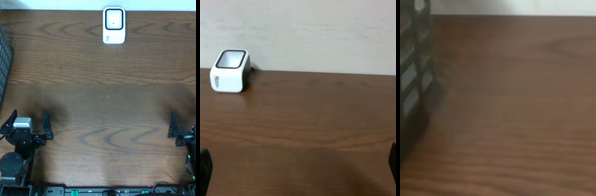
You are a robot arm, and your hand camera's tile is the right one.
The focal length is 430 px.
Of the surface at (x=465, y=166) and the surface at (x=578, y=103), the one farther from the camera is the surface at (x=578, y=103).
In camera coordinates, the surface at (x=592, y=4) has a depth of 0.592 metres.
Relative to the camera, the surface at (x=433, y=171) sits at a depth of 0.364 metres.
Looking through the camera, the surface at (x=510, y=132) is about 0.395 metres away.
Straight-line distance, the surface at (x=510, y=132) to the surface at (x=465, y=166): 0.055 metres.
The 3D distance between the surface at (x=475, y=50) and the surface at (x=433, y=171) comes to 0.213 metres.
